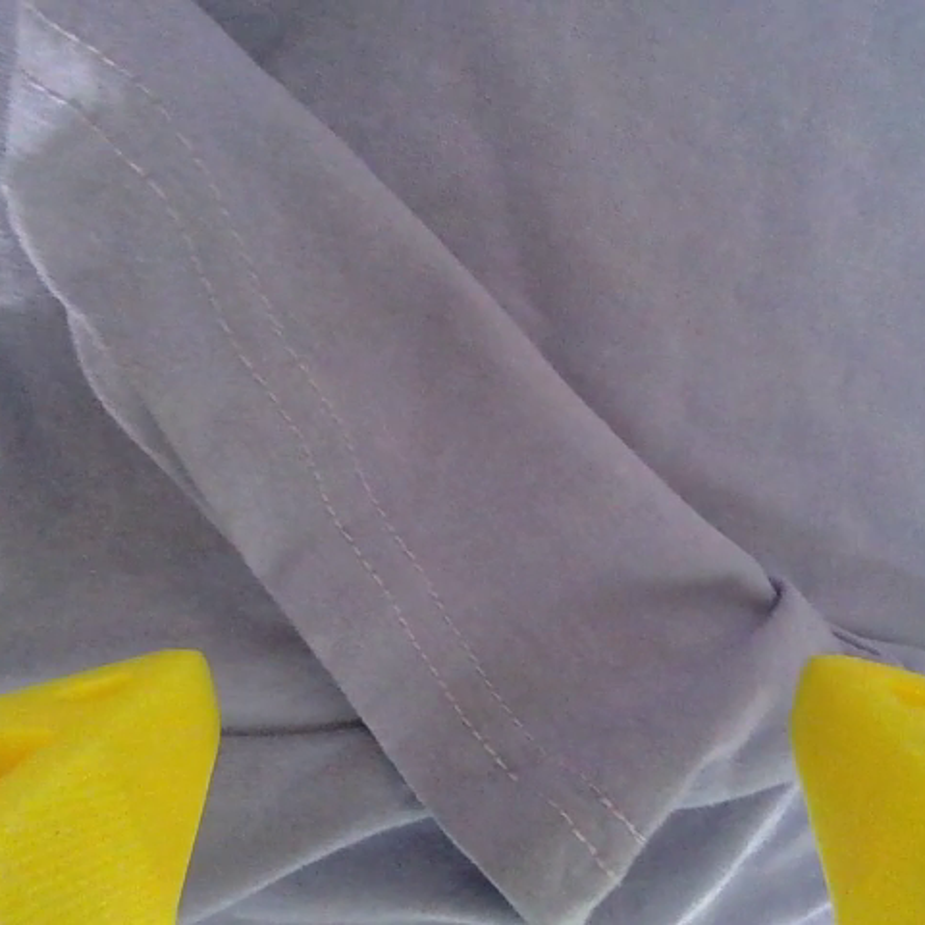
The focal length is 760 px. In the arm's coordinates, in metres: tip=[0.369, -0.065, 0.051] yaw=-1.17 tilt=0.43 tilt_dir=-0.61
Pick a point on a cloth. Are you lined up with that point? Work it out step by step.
Cloth: pixel (457, 367)
Spot straight below the gripper: (445, 601)
Offset right in the picture ~ 0.004 m
Offset up in the picture ~ 0.036 m
Picture right, in the arm's axes = (cos(yaw), sin(yaw)) = (cos(-1.17), sin(-1.17)) = (0.390, -0.921)
Picture up, in the arm's axes = (-sin(yaw), cos(yaw)) = (0.921, 0.390)
Move = offset right * picture right + offset up * picture up = 0.004 * (0.390, -0.921) + 0.036 * (0.921, 0.390) = (0.035, 0.010) m
Target = tip + move = (0.369, -0.065) + (0.035, 0.010) = (0.404, -0.055) m
Distance to move = sqrt(0.035**2 + 0.010**2) = 0.036 m
Lined up (within 0.02 m)? 0.036 >= 0.02, so no
